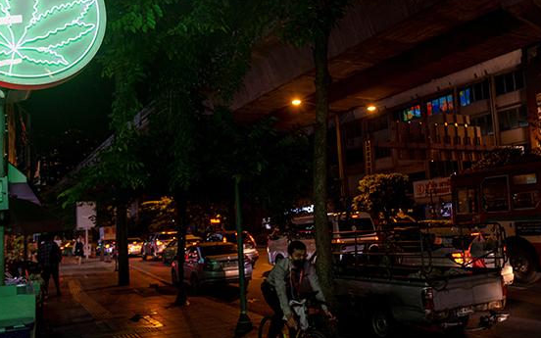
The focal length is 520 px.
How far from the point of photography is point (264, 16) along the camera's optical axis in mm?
9069

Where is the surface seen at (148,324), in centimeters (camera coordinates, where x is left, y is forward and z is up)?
(243, 1056, -310)

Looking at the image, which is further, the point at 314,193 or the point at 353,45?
the point at 353,45

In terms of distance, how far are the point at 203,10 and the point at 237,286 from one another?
11.8m

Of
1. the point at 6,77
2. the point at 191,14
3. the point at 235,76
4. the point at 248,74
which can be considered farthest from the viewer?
the point at 248,74

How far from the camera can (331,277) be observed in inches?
318

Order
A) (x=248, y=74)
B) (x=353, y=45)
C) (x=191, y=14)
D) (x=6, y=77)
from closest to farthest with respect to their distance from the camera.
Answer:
1. (x=6, y=77)
2. (x=191, y=14)
3. (x=353, y=45)
4. (x=248, y=74)

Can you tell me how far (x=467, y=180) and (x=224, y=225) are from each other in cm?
2940

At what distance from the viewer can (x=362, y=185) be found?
31155 millimetres

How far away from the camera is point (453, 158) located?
23.9 meters

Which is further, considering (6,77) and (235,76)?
(235,76)

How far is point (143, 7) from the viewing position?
21.7ft

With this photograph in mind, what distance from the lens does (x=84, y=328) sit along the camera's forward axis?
10565 mm

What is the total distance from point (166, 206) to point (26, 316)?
25.9 meters

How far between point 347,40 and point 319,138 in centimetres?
1047

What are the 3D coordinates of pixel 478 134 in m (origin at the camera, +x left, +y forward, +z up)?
(-9.94, 24.92, 1.64)

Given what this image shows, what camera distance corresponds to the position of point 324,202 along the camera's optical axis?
8037 millimetres

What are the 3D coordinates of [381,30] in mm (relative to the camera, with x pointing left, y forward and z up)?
(-3447, 16104, 4283)

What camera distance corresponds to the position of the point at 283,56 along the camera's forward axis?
69.6 ft

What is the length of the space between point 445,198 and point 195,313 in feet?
89.3

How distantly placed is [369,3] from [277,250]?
976 cm

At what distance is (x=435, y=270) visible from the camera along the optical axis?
869cm

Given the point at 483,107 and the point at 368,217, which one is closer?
the point at 368,217
